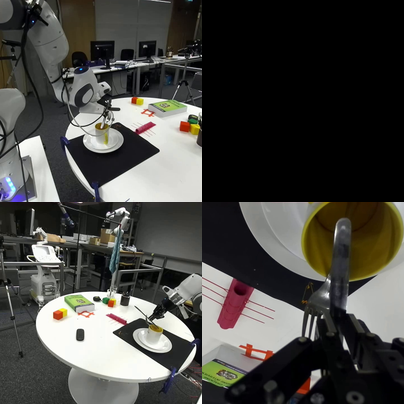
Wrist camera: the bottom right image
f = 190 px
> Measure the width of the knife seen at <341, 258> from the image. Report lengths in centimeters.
about 1.5 centimeters
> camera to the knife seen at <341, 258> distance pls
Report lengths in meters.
about 0.156 meters
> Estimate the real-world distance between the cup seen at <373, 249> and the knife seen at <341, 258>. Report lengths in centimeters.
about 6.1 centimeters
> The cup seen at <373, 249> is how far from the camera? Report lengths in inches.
about 7.8 inches
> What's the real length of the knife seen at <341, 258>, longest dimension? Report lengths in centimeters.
about 8.0 centimeters
